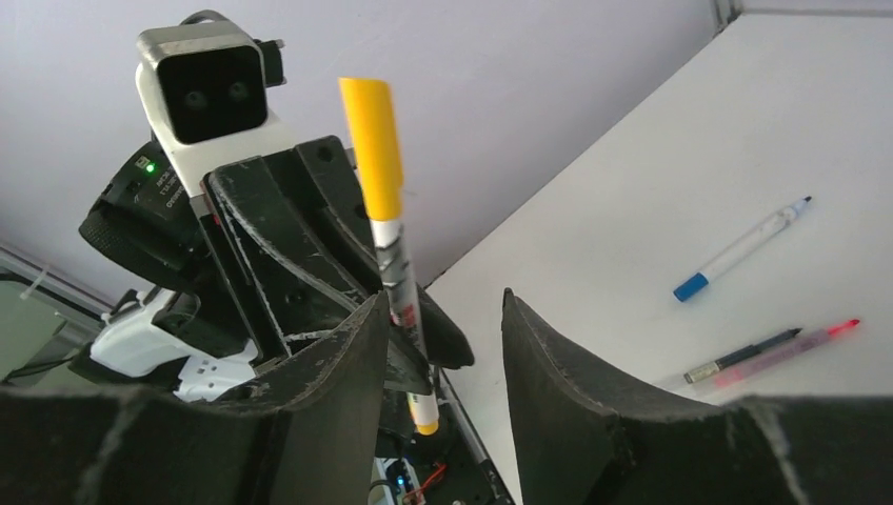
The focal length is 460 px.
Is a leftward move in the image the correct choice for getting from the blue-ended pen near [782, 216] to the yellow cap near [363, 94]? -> Yes
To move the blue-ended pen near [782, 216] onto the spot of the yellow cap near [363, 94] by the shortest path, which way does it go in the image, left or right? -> Left
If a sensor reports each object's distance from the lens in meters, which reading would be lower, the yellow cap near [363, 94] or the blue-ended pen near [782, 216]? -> The yellow cap
